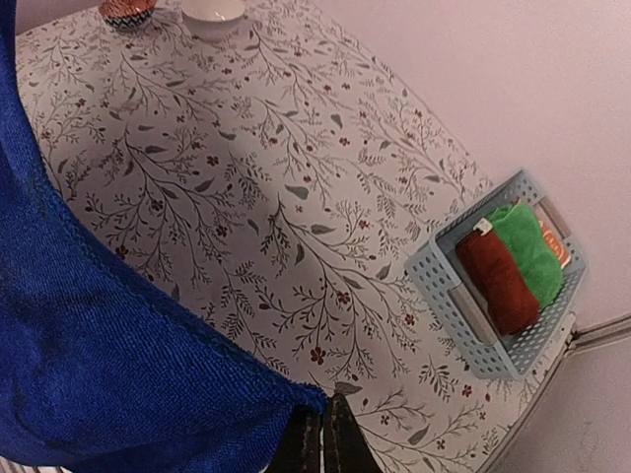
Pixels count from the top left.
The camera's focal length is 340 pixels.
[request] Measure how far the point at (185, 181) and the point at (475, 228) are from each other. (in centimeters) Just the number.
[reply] 38.0
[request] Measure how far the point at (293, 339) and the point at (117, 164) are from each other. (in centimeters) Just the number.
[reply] 31.7
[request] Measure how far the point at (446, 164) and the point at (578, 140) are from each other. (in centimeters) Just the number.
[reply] 23.4
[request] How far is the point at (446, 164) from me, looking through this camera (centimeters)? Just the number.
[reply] 54.5
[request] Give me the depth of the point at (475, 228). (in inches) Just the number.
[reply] 16.2
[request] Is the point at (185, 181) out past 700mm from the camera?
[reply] nope
